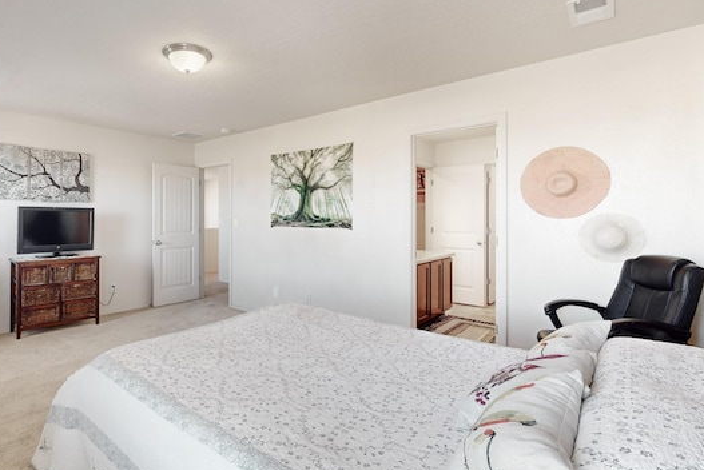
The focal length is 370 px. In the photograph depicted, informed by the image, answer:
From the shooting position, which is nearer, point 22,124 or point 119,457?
point 119,457

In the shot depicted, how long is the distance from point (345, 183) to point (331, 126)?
69cm

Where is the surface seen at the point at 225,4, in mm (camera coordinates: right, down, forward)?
(-707, -1285, 2007)

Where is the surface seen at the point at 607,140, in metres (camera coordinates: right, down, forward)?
(1.79, -0.67, 2.65)

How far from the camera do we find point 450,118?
3336 mm

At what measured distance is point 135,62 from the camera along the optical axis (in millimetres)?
2723

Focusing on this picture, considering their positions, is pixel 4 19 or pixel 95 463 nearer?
pixel 95 463

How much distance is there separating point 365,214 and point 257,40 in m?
2.04

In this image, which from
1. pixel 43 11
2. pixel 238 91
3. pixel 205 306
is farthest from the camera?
pixel 205 306

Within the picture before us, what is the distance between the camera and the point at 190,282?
5.77m

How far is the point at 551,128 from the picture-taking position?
9.34 feet

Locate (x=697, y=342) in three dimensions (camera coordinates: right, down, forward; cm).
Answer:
(220, 68, 248)

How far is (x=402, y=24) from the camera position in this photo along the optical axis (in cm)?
226

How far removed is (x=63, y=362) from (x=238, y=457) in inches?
127

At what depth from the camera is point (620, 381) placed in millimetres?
1019

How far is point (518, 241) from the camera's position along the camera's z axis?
3.04m

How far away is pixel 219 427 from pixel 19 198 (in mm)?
4619

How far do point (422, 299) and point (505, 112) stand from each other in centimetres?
207

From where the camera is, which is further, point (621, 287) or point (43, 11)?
point (621, 287)

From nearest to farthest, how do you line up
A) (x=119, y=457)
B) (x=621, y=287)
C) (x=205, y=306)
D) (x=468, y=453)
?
(x=468, y=453) → (x=119, y=457) → (x=621, y=287) → (x=205, y=306)

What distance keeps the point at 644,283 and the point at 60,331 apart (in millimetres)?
5467

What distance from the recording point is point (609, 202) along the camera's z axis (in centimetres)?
267

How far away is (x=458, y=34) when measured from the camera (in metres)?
2.40
